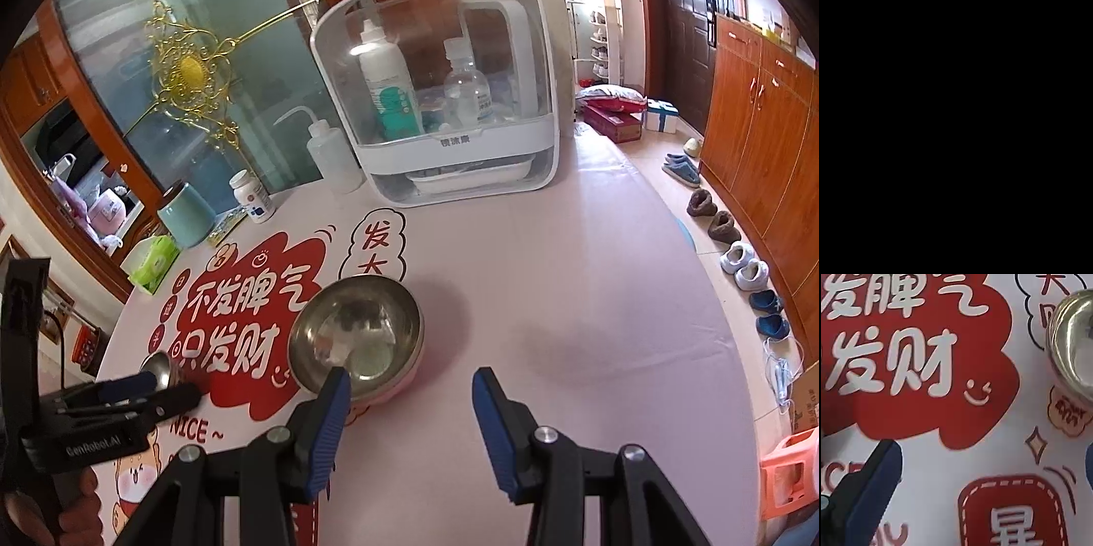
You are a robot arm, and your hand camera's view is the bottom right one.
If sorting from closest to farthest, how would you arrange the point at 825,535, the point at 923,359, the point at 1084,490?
the point at 825,535 < the point at 1084,490 < the point at 923,359

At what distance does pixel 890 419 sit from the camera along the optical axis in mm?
284

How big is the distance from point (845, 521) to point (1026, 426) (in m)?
0.222

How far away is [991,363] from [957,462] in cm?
10.4

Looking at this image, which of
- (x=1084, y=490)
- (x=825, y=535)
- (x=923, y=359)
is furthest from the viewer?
(x=923, y=359)

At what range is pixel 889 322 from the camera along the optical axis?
314 millimetres

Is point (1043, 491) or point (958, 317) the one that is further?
point (958, 317)

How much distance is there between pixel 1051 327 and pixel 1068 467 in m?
0.130

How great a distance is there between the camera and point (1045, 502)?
0.255 m

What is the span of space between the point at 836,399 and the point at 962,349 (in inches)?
5.58

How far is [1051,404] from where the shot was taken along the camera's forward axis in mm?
280

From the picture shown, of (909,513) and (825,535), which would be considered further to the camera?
(909,513)

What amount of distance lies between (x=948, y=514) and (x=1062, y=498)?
0.343 feet

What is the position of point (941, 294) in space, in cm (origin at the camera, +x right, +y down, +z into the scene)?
(-1.9, -13.1, 32.1)

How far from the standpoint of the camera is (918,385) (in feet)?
0.959

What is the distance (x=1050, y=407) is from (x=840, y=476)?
21.5 centimetres

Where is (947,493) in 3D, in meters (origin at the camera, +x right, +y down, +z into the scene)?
(-0.010, 0.076, 0.263)

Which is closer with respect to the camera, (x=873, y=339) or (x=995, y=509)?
(x=995, y=509)

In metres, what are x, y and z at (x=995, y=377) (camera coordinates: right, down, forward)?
(0.037, -0.033, 0.291)

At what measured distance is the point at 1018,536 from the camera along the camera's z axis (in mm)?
248

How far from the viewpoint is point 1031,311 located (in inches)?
12.19

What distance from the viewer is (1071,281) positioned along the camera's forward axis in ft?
1.049

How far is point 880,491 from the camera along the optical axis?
0.100 metres
